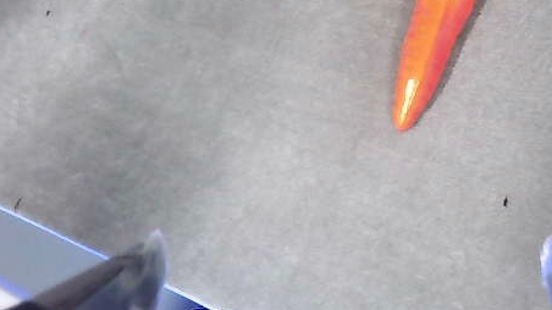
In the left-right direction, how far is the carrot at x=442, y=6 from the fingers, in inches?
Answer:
right: 2
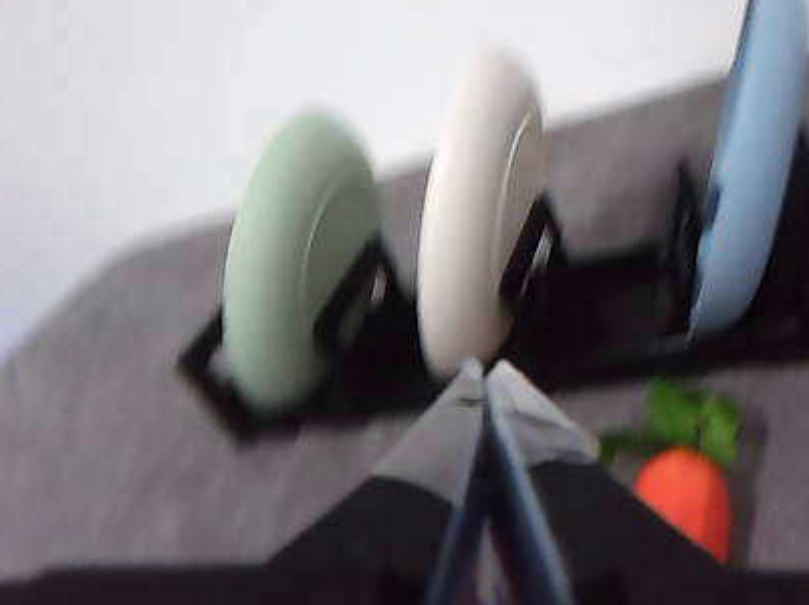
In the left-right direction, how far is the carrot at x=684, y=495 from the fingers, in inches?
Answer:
right: 3
